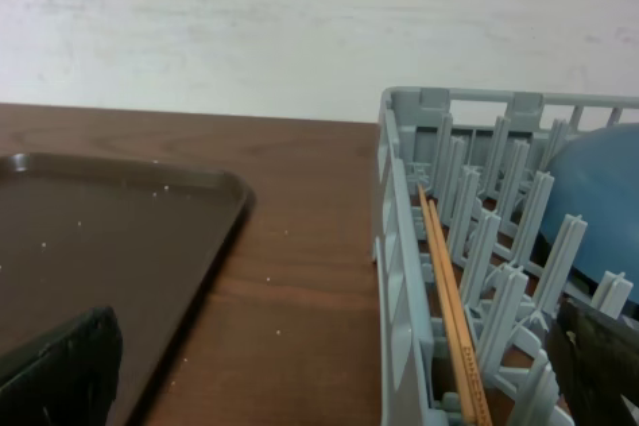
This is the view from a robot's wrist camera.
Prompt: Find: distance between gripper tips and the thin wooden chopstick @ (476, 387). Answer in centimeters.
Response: 19.0 cm, roughly.

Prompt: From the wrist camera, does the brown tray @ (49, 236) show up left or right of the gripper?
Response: Left!

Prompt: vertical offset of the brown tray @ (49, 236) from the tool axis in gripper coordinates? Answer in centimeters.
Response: Shift 13.1 cm down.

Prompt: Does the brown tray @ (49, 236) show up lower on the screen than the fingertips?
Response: No.

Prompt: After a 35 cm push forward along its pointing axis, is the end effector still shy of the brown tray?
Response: No.

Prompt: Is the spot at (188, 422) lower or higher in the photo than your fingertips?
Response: The spot at (188, 422) is lower in the photo.

